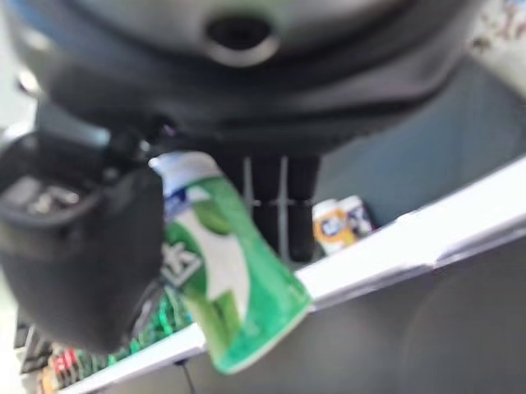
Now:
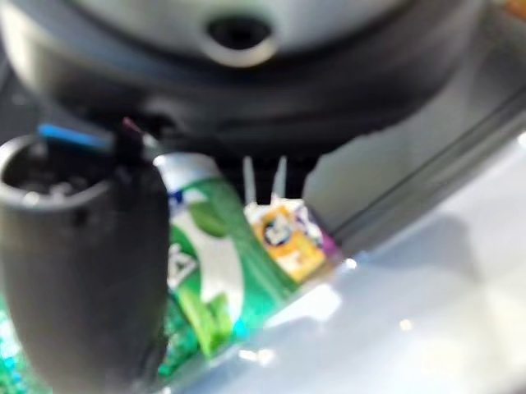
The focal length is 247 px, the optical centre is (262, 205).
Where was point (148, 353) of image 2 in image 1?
on the gripper
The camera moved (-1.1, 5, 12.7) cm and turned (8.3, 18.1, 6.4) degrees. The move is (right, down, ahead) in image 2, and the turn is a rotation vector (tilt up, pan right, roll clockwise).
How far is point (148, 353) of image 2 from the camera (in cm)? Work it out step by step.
Match in image 1: it moves with the camera, so can't triangulate
Estimated depth ≈ 6.9 cm
